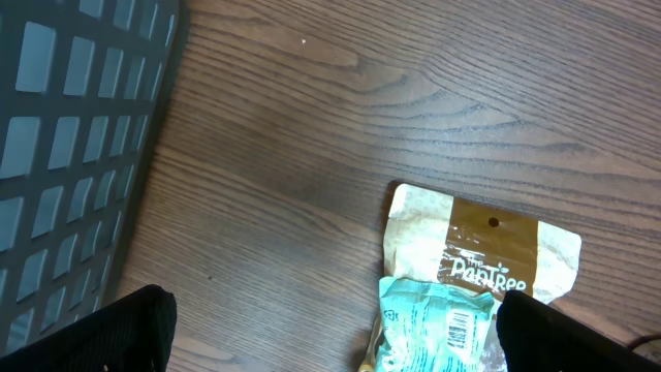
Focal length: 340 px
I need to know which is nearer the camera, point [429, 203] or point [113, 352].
point [113, 352]
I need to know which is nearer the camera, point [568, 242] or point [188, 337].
point [568, 242]
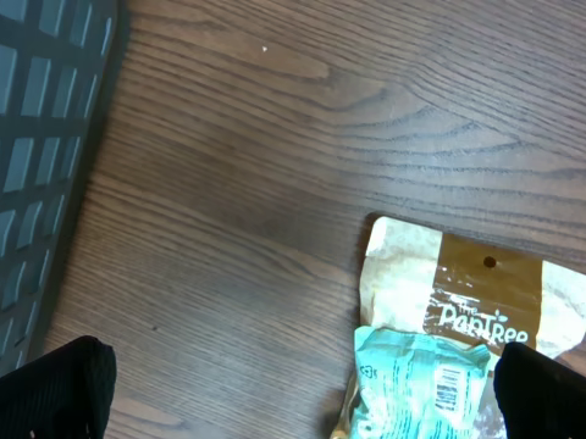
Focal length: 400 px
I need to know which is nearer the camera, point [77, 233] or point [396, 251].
point [396, 251]
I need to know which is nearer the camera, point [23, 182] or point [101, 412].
point [101, 412]
